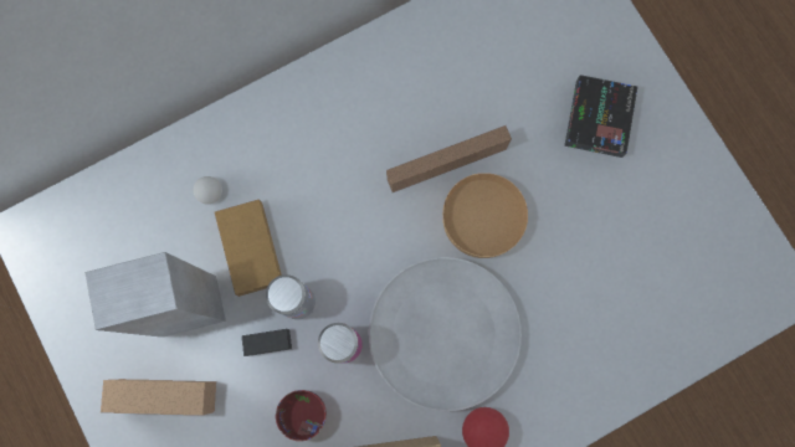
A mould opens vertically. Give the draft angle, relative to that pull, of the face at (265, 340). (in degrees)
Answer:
90°
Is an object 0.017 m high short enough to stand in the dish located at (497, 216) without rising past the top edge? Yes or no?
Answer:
yes
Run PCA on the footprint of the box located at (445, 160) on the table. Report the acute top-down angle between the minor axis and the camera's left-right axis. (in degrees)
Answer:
69°
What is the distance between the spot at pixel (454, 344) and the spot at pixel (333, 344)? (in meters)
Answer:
0.212 m
